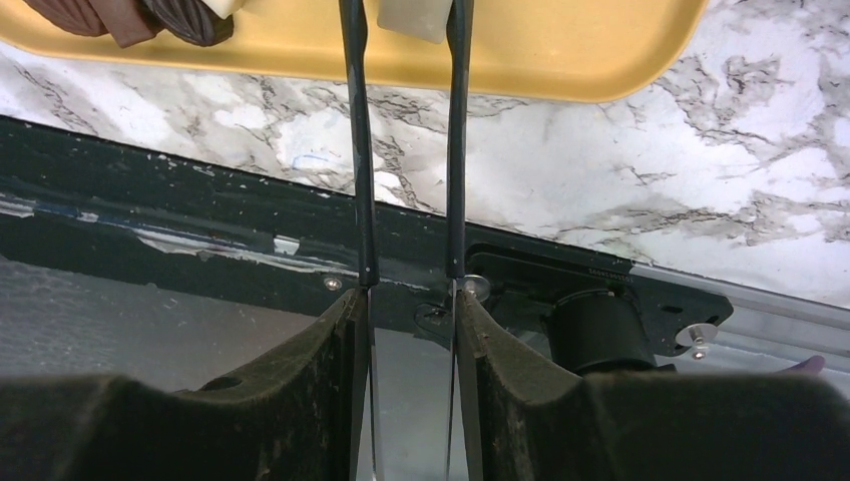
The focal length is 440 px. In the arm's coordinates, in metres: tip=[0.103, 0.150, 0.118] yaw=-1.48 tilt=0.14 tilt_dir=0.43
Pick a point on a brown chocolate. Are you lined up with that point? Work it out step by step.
Brown chocolate: at (201, 22)
Where the gripper would land: (427, 139)
Offset right in the picture ≈ -0.091 m
Offset up in the picture ≈ 0.064 m
Picture right, in the arm's axes = (cos(yaw), sin(yaw)) = (cos(-1.48), sin(-1.48)) = (0.091, -0.996)
Picture up, in the arm's axes = (-sin(yaw), cos(yaw)) = (0.996, 0.091)
Move = offset right × picture right + offset up × picture up = -0.091 × (0.091, -0.996) + 0.064 × (0.996, 0.091) = (0.055, 0.096) m
New position = tip + move = (0.103, 0.150) + (0.055, 0.096) = (0.158, 0.246) m
Length of the move = √(0.055² + 0.096²) = 0.111 m
Lined up (within 0.02 m)? 0.111 ≥ 0.02, so no
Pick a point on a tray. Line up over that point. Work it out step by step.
Tray: at (576, 50)
Where the gripper would land: (427, 139)
Offset right in the picture ≈ 0.067 m
Offset up in the picture ≈ 0.048 m
Picture right, in the arm's axes = (cos(yaw), sin(yaw)) = (cos(-1.48), sin(-1.48)) = (0.091, -0.996)
Picture up, in the arm's axes = (-sin(yaw), cos(yaw)) = (0.996, 0.091)
Move = offset right × picture right + offset up × picture up = 0.067 × (0.091, -0.996) + 0.048 × (0.996, 0.091) = (0.054, -0.062) m
New position = tip + move = (0.103, 0.150) + (0.054, -0.062) = (0.157, 0.088) m
Length of the move = √(0.054² + (-0.062)²) = 0.082 m
Already lined up (within 0.02 m)? 0.082 ≥ 0.02, so no
